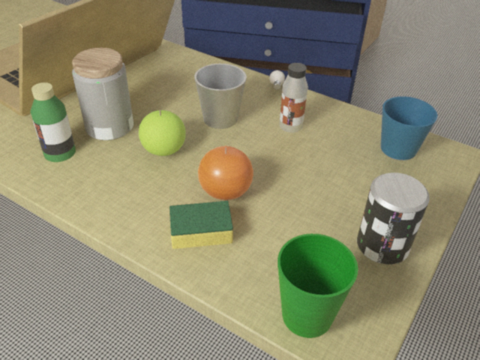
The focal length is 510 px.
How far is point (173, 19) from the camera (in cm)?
268.6
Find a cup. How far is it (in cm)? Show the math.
Position in the image: (402, 135)
Endpoints: (387, 155), (416, 98)
Apparent span = sqrt((416 - 387)^2 + (155 - 98)^2) = 64 px
Actual span ≈ 10.9 cm
Depth = focal length * actual span / apparent span = 510 * 10.9 / 64 = 86.9 cm
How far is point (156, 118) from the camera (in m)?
0.818
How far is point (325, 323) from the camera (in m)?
0.586
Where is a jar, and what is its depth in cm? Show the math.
Position in the image: (103, 93)
Endpoints: (94, 48), (112, 139)
Apparent span = sqrt((112 - 94)^2 + (139 - 48)^2) = 93 px
Actual span ≈ 15.4 cm
Depth = focal length * actual span / apparent span = 510 * 15.4 / 93 = 84.5 cm
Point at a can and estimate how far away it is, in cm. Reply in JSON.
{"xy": [391, 217], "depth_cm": 63.4}
